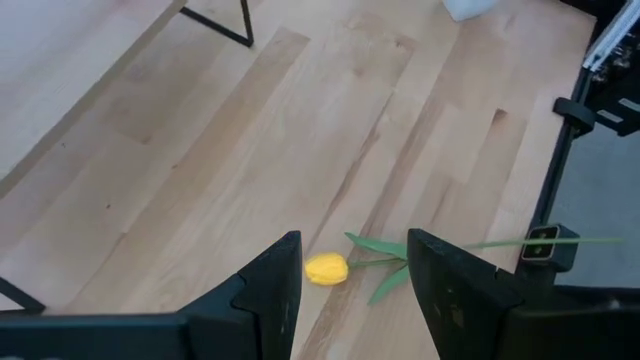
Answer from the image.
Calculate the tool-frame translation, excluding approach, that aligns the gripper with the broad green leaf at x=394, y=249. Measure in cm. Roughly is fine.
7 to the right, 15 down
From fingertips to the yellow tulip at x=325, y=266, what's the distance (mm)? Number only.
242
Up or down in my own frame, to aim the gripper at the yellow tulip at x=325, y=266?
down
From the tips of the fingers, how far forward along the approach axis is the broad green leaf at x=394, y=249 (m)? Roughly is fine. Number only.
0.23
